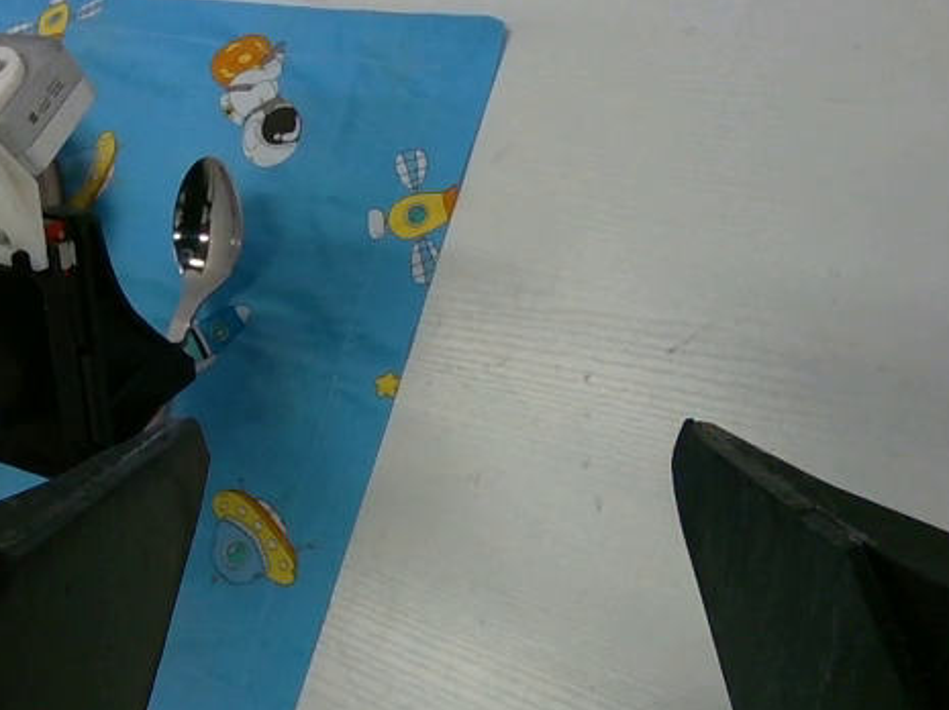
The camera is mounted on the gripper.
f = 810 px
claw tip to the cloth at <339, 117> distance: 28.6 centimetres
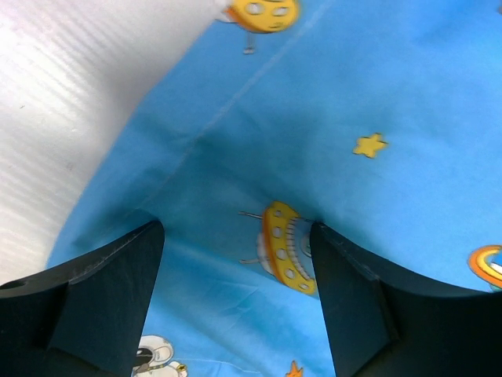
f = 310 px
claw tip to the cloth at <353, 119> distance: 7.3 centimetres
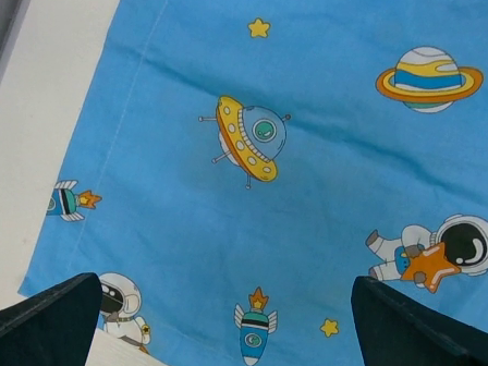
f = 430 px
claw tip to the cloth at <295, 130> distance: 13.9 centimetres
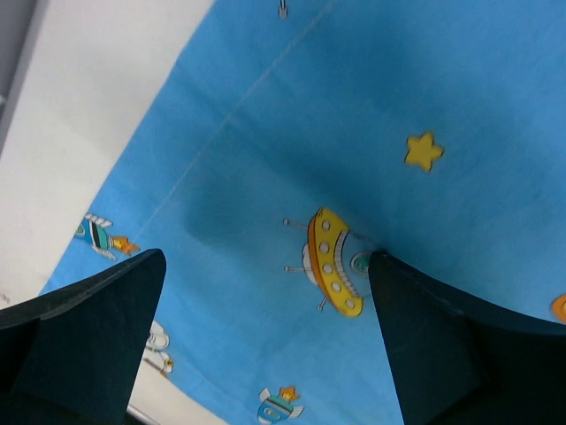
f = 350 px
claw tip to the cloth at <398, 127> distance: 7.4 centimetres
